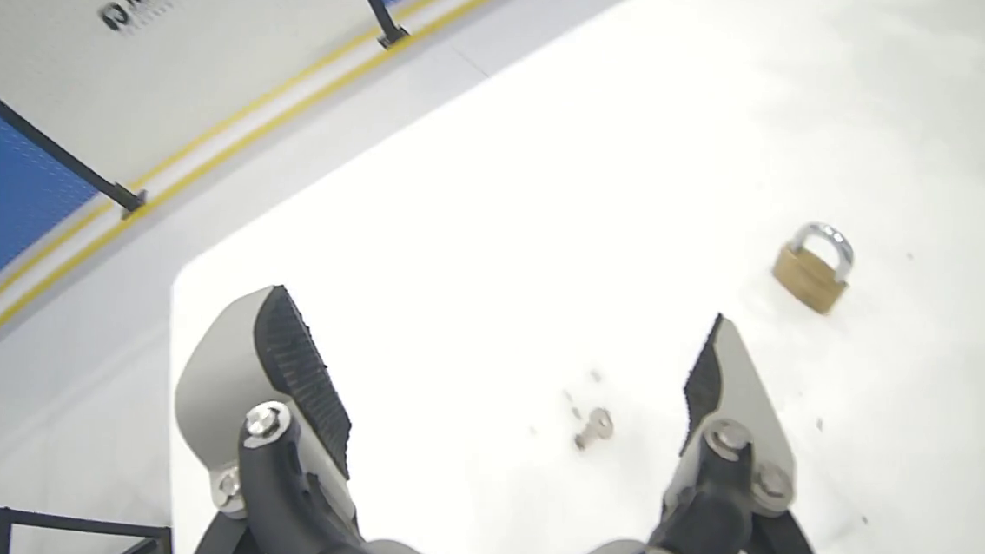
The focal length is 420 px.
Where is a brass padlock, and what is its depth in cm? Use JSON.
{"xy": [814, 267], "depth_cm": 25.5}
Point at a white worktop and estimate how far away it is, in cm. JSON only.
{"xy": [688, 60], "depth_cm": 42.1}
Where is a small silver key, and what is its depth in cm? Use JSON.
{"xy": [593, 427], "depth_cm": 27.2}
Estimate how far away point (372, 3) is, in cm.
178.5
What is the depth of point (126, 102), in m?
1.607
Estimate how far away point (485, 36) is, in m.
1.708
